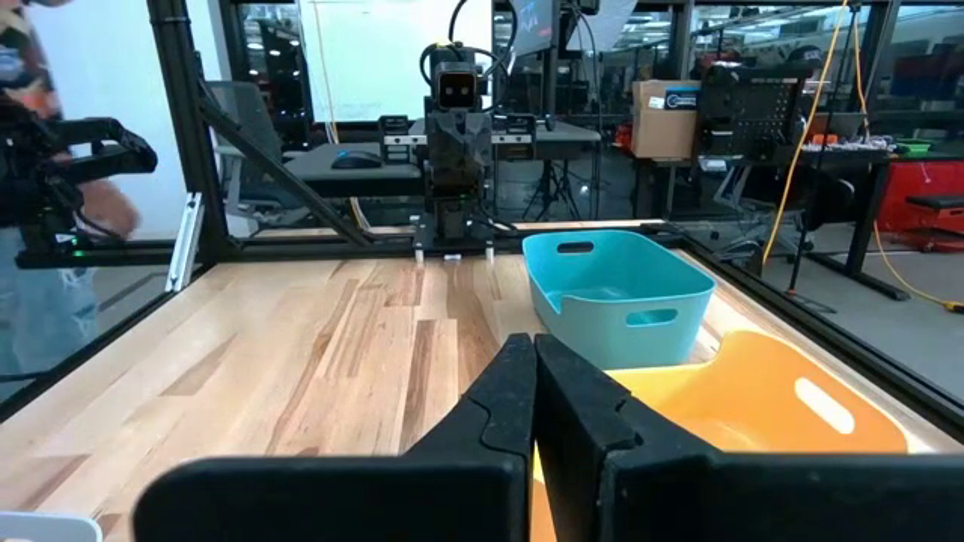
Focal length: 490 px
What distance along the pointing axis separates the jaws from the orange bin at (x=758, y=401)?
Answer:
Approximately 19.2 cm.
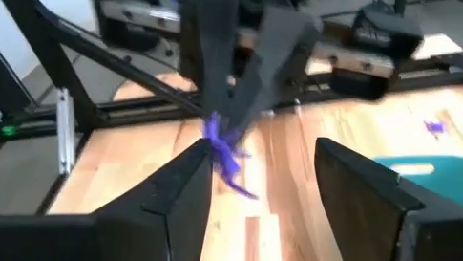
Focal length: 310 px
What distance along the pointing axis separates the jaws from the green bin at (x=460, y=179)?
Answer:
Approximately 18.9 cm.
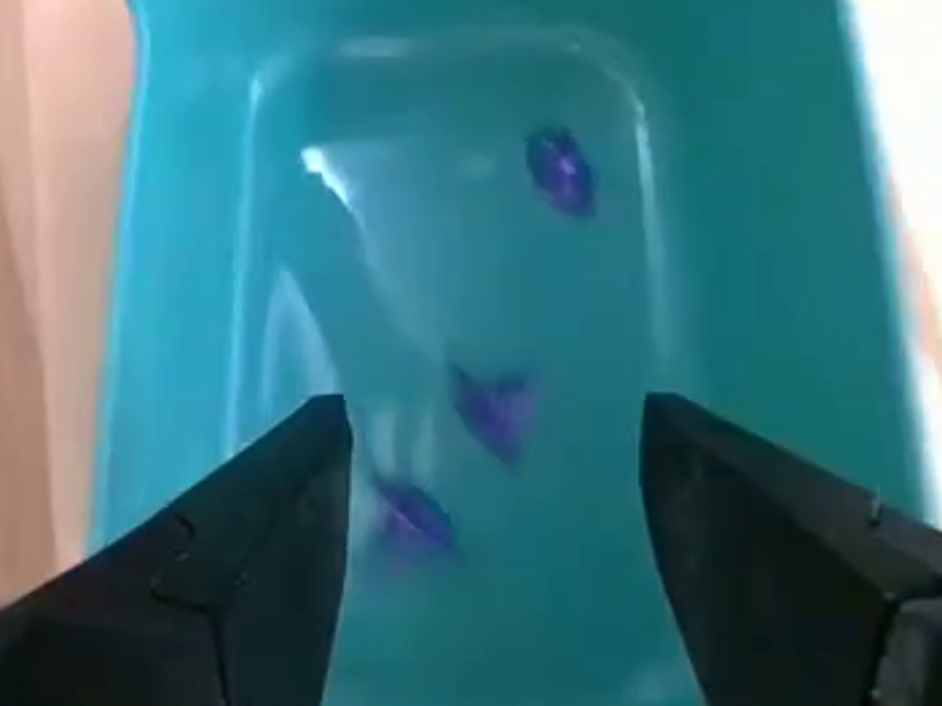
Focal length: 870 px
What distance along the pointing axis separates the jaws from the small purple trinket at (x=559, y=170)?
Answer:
Approximately 13.2 cm.
